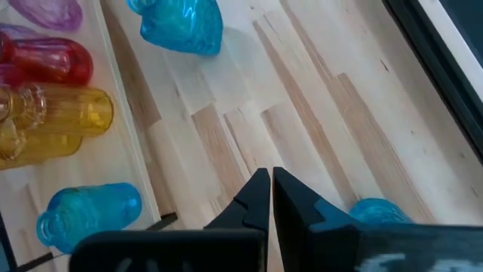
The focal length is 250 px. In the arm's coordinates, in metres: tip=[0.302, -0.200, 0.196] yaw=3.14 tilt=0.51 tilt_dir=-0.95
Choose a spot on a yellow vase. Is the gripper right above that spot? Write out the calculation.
Yellow vase: at (64, 109)
Where the gripper would land: (305, 159)
Gap right in the picture ≈ -0.255 m
Gap up in the picture ≈ 0.056 m
Picture right, in the arm's axes = (cos(yaw), sin(yaw)) = (cos(3.14), sin(3.14)) = (-1.000, 0.002)
Picture up, in the arm's axes = (-sin(yaw), cos(yaw)) = (-0.002, -1.000)
Move = gap right × picture right + gap up × picture up = -0.255 × (-1.000, 0.002) + 0.056 × (-0.002, -1.000) = (0.255, -0.057) m
Goal = tip + move = (0.302, -0.200) + (0.255, -0.057) = (0.557, -0.257) m
Distance to move = √(0.255² + (-0.057)²) = 0.261 m
Lined up (within 0.02 m)? 0.261 ≥ 0.02, so no
